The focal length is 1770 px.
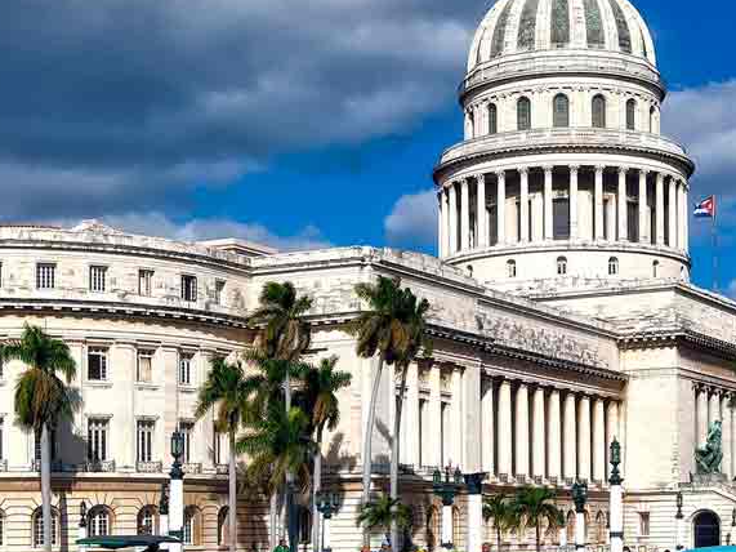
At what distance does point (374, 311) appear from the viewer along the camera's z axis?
7718 cm

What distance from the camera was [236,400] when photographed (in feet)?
262

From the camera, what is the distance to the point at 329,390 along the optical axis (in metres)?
78.0

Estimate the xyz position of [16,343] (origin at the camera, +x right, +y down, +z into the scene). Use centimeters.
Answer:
(-1580, 305, 8056)

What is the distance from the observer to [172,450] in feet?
250

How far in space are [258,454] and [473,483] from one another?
15.5 m

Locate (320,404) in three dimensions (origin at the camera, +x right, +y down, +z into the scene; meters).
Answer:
(-2.07, 5.60, 77.51)

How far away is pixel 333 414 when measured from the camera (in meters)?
78.9

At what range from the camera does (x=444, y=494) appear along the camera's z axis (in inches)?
2769

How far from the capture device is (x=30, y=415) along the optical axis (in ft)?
250

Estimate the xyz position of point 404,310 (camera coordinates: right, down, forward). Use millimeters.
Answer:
(1564, 1481, 76748)

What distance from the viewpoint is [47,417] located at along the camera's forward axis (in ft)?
252

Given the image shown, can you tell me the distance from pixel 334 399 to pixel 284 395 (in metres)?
2.34

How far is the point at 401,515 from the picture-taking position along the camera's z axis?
7696cm
